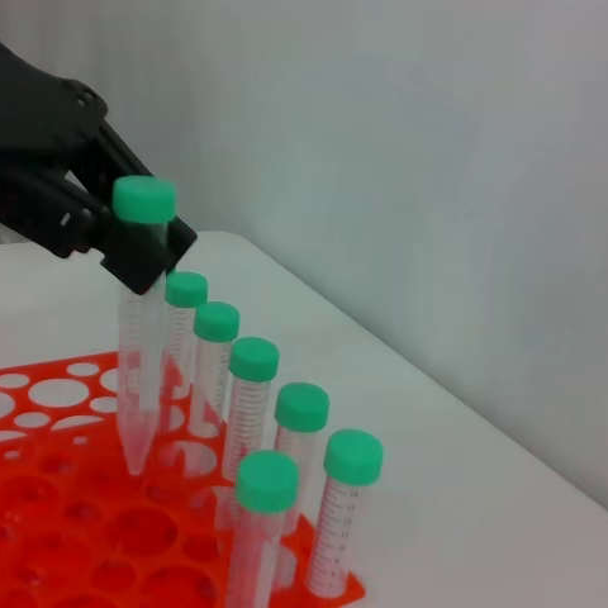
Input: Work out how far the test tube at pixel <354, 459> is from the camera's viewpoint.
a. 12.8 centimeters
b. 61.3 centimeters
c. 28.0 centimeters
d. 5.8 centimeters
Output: c
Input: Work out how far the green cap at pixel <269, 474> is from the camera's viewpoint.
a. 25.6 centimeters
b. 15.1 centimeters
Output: a
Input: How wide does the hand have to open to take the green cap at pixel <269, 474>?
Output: 2.0 centimeters
